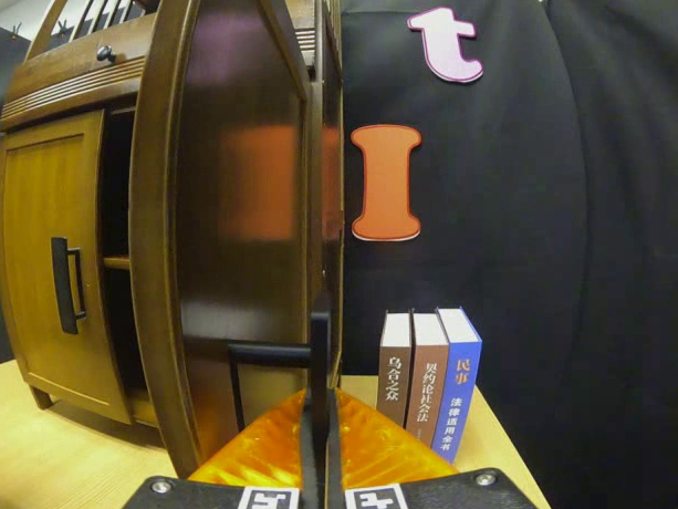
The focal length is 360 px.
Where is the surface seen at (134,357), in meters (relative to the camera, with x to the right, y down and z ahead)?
(-0.298, 0.182, 0.441)

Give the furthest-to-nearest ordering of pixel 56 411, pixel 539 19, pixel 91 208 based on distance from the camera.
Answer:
pixel 539 19 → pixel 56 411 → pixel 91 208

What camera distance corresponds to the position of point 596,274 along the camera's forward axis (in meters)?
0.761

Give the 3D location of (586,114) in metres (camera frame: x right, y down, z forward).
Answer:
(0.680, -0.401, 0.706)

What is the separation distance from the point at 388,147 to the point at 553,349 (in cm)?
74.4

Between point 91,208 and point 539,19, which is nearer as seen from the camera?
point 91,208

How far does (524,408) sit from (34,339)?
3.838 feet

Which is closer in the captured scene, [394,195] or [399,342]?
[399,342]

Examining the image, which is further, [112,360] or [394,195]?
[394,195]

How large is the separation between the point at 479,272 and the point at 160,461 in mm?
790

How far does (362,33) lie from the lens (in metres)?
0.728

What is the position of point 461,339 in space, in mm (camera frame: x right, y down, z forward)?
(144, 113, 386)

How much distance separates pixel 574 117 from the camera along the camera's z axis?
722mm

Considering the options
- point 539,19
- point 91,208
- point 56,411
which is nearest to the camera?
point 91,208

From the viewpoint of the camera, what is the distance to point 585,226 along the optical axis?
2.492ft

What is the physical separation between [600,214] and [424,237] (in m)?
0.502

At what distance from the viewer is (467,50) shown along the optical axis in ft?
2.378

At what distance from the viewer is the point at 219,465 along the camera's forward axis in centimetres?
8.2

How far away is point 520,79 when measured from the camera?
72.6cm

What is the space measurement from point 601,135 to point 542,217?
325 millimetres

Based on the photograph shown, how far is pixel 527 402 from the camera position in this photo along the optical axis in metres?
0.833

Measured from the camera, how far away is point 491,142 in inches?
29.84

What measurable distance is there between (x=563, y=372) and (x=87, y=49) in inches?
51.83
